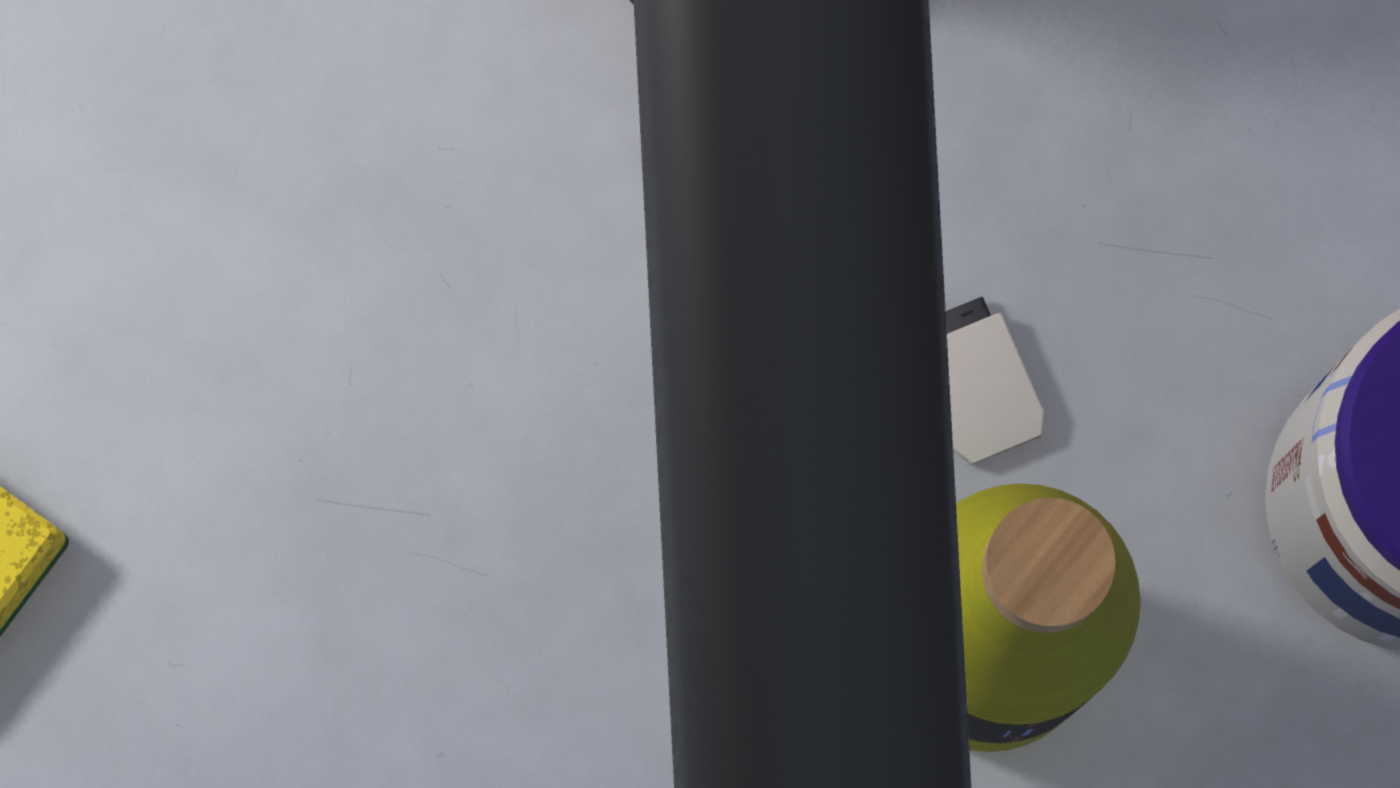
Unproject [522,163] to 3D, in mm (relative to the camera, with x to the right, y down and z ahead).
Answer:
(-52, -67, 1241)

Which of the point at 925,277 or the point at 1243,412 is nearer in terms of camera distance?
the point at 925,277

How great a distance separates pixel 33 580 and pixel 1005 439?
0.28m

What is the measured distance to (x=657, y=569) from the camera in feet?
4.01

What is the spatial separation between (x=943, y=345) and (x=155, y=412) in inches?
25.09

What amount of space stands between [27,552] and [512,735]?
0.15 meters

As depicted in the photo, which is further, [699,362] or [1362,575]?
[1362,575]

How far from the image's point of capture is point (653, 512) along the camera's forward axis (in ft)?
4.02

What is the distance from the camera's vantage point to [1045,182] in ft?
4.07

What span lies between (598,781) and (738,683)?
2.010ft

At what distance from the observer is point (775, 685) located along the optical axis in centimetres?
60.5

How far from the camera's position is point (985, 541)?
3.424ft

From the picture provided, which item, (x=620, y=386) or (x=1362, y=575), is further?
(x=620, y=386)

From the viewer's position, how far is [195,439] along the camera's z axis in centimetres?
123.0

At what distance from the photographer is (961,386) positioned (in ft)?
4.01

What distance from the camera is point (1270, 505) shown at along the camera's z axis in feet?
3.97

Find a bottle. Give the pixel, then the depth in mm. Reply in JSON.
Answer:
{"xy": [1039, 610], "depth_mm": 990}

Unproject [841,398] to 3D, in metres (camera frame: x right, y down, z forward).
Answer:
(0.020, 0.001, 0.606)
